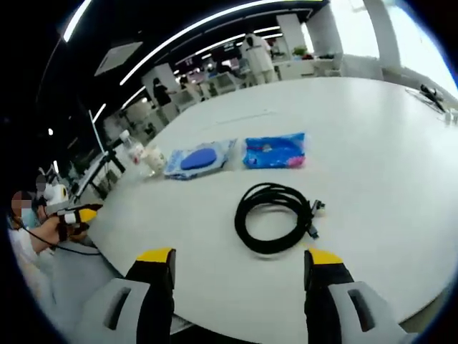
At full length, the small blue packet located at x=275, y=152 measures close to 0.120m.
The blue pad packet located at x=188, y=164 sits 0.381m from the camera.
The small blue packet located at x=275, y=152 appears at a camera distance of 0.298m.
